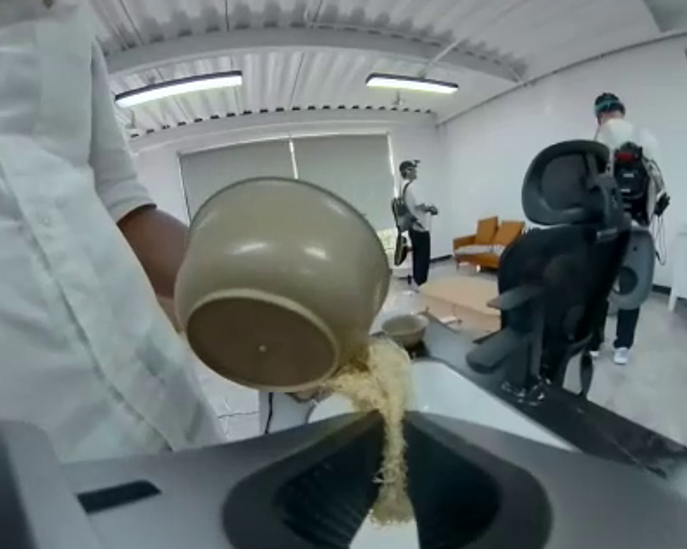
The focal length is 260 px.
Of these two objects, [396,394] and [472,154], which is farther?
[472,154]

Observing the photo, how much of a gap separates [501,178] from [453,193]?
3.429ft

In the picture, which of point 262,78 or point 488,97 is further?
point 488,97

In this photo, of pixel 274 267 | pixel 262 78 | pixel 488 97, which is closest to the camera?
pixel 274 267

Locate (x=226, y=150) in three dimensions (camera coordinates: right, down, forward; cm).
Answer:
(-175.2, -178.7, 357.6)

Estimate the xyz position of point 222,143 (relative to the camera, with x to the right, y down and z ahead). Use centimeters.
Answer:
(-180.0, -187.8, 353.1)

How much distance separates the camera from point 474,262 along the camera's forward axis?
355.6 cm

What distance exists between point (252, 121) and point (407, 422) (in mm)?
4388

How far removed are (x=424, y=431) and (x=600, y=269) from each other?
796 millimetres

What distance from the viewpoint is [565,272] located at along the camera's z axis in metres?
0.471

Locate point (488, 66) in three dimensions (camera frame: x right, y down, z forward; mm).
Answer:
(1651, -2630, 2388)

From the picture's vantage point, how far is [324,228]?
0.343 ft

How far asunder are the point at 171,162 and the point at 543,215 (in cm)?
444.7

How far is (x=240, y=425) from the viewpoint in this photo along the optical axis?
5.061 ft

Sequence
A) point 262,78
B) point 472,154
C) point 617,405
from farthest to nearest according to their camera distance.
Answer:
1. point 472,154
2. point 262,78
3. point 617,405

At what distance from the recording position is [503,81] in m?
2.604

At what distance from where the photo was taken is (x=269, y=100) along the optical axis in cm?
324.4

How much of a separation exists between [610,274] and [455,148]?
425.0 centimetres

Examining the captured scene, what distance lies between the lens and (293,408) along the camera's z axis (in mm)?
471

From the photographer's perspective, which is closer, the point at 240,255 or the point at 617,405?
the point at 240,255

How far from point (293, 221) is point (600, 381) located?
1899 millimetres

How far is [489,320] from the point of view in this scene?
1366 millimetres

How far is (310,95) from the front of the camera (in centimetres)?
325.2
